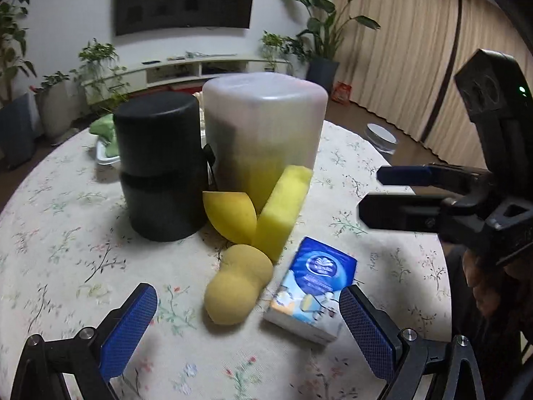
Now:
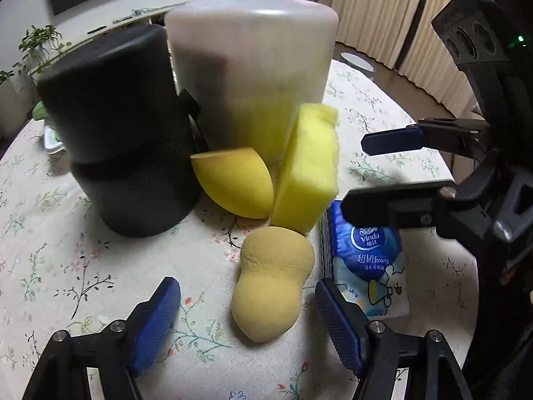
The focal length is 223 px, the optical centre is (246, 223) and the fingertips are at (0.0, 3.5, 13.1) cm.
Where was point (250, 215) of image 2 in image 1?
[236, 240]
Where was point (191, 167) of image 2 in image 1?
[202, 199]
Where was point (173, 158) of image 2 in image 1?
[190, 190]
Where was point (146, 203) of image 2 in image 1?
[167, 215]
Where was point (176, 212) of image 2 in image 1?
[185, 230]
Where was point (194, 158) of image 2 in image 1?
[204, 192]
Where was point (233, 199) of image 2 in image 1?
[226, 227]
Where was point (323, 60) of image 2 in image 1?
[312, 133]
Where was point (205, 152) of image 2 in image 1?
[214, 190]
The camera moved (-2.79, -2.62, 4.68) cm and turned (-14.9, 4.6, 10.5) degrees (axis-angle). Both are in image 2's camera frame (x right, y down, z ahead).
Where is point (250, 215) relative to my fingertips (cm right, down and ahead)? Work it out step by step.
Match in image 1: (236, 240)
Lens distortion: small
Without the rotation = (236, 240) rotated by (14.9, -4.6, -10.5) degrees = (216, 185)
Disparity in x = 216 - 250 = -34 px
Pixels from centre = 216 - 246 = -30 px
Depth = (focal length * move right - pixels from centre * move ahead) / disparity = (223 * (-2.79) - (-30) * 4.68) / (-34) = (-622.17 - (-140.4)) / (-34) = -481.77 / (-34) = 14.2 cm
Right of the camera = (x - centre x) * depth / focal length = (250 - 246) * 14.2 / 223 = 0.3 cm
Down from the camera = (y - centre y) * depth / focal length = (215 - 223) * 14.2 / 223 = -0.5 cm
From the fingertips = (right, down, depth) - fingertips = (0.3, -0.5, 14.2) - (0.0, 3.5, 13.1) = (0.3, -4.0, 1.1) cm
If I closed now, would that point be between the fingertips? no
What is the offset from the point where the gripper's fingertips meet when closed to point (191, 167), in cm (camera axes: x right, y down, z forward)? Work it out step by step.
Match in image 1: (202, 199)
Lens distortion: small
Without the rotation = (202, 199) rotated by (14.9, -4.6, -10.5) degrees = (170, 148)
Disparity in x = 170 - 191 = -21 px
Pixels from centre = 170 - 246 = -76 px
Depth = (focal length * move right - pixels from centre * move ahead) / disparity = (223 * (-2.79) - (-76) * 4.68) / (-21) = (-622.17 - (-355.68)) / (-21) = -266.49 / (-21) = 12.7 cm
Right of the camera ≈ -3.3 cm
Down from the camera ≈ -3.3 cm
From the fingertips = (right, down, depth) - fingertips = (-3.3, -3.3, 12.7) - (0.0, 3.5, 13.1) = (-3.3, -6.8, -0.4) cm
If I closed now, would that point be between the fingertips? no
